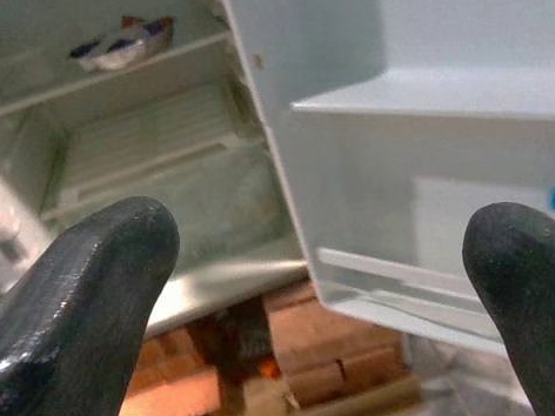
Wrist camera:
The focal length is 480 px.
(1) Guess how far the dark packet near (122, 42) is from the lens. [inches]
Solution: about 27.4 inches
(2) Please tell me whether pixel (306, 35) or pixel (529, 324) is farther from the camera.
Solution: pixel (306, 35)
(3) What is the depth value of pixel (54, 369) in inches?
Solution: about 2.4 inches
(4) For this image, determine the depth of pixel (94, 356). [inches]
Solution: about 2.7 inches
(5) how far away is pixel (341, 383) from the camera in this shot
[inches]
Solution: about 32.9 inches
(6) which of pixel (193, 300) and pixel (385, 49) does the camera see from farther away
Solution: pixel (193, 300)
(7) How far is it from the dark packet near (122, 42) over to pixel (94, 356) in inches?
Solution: about 27.9 inches
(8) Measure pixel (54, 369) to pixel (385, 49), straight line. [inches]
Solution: about 18.1 inches
